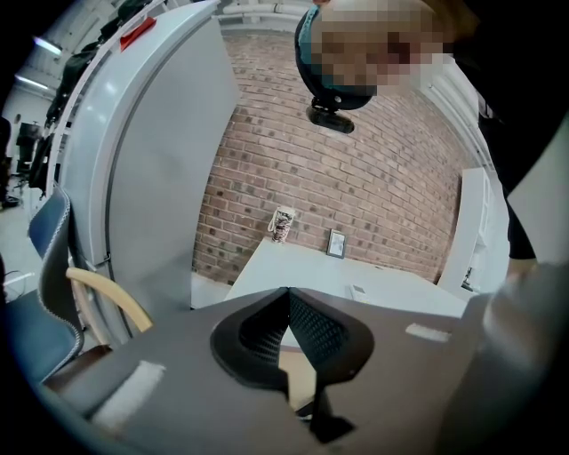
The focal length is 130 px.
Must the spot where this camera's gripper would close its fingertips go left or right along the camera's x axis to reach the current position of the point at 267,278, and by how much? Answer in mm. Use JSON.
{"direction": "left", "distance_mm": 56}

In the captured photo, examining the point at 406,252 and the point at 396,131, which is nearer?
the point at 396,131

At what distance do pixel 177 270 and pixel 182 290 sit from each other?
6.53 inches

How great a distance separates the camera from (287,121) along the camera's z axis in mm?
652

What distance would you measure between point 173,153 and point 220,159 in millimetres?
354

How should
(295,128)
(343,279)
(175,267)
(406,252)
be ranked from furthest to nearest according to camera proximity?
1. (406,252)
2. (295,128)
3. (175,267)
4. (343,279)

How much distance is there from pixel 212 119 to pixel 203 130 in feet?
0.238

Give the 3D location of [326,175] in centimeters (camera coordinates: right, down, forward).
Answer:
(22.6, -27.4, 70.6)

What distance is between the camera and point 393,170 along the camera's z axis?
71.5 centimetres

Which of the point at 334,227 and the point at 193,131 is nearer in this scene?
the point at 193,131

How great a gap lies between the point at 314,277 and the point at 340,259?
36.6cm

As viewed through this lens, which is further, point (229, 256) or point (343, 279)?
point (229, 256)

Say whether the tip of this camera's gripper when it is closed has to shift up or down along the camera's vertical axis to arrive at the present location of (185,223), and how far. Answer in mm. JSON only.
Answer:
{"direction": "up", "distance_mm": 59}

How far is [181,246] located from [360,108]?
4.304 ft

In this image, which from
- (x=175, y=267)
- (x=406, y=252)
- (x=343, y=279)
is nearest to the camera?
(x=343, y=279)

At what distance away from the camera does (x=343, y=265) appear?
611 mm

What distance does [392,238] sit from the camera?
0.780 meters

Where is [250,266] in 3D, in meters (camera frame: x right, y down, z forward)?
(-0.100, 0.117, 0.362)

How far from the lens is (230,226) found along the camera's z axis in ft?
2.369

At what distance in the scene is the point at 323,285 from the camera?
1.217 ft

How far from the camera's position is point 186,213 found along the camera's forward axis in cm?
52.1

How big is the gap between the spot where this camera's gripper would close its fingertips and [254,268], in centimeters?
27.1

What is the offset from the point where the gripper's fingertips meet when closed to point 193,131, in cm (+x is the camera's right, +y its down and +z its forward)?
(-35.1, -39.8, 27.1)

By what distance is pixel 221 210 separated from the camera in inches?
27.84

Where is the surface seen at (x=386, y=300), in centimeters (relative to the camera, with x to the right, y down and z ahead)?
(33.4, 25.4, 35.1)

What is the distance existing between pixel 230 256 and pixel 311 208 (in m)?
0.541

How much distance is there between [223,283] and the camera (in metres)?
0.769
